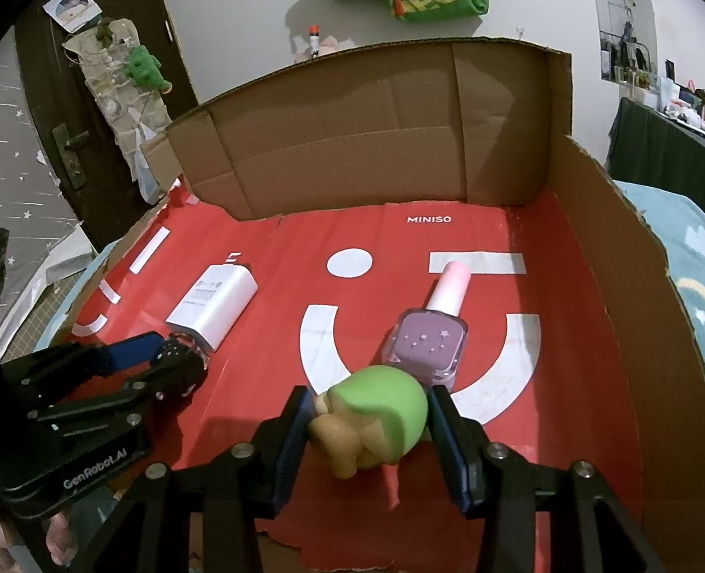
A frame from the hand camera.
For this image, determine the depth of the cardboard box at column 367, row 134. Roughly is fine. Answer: 0.22m
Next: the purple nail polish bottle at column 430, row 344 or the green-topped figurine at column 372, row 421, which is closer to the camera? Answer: The green-topped figurine
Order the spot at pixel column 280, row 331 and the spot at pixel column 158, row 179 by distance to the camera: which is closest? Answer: The spot at pixel column 280, row 331
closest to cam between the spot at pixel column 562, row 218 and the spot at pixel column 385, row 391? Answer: The spot at pixel column 385, row 391
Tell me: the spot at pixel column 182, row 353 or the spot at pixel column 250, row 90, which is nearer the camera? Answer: The spot at pixel column 182, row 353
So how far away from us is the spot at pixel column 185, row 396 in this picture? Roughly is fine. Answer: 0.16m
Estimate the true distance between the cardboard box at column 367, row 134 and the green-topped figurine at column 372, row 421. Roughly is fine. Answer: 0.21m
